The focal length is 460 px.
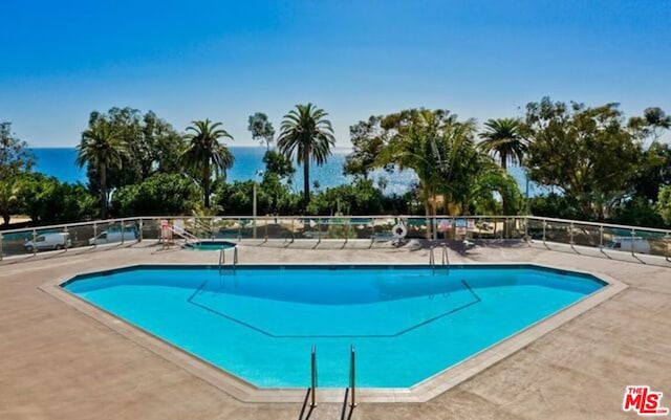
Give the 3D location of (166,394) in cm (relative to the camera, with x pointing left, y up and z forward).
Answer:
(207, -226, 566)

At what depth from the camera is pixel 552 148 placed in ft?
99.0

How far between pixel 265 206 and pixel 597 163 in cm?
2242

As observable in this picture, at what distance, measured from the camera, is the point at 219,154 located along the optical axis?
33375 millimetres

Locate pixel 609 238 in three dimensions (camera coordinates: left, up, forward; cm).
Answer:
(-859, -89, 1450)

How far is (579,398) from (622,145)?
1068 inches

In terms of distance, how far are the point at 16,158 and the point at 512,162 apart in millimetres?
45047

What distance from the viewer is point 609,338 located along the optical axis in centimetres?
755

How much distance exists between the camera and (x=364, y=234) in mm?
16766

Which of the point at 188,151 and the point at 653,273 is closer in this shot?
the point at 653,273

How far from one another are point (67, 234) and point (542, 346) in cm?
1410

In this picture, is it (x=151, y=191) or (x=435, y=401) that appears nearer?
(x=435, y=401)

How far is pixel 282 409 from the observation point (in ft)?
17.5

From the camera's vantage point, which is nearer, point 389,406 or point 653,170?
point 389,406

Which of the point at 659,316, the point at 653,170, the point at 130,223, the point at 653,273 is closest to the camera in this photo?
the point at 659,316

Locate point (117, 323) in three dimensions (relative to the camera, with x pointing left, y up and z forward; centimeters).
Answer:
(397, -207, 845)

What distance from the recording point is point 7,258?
13.7 metres

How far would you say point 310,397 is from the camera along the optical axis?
18.5 ft

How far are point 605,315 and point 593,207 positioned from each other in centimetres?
2436

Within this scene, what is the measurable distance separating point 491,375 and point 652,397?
185 cm

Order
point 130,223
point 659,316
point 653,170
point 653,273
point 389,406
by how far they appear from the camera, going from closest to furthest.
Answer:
point 389,406
point 659,316
point 653,273
point 130,223
point 653,170

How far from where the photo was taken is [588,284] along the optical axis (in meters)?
11.9

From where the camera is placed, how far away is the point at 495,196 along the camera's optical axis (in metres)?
19.4
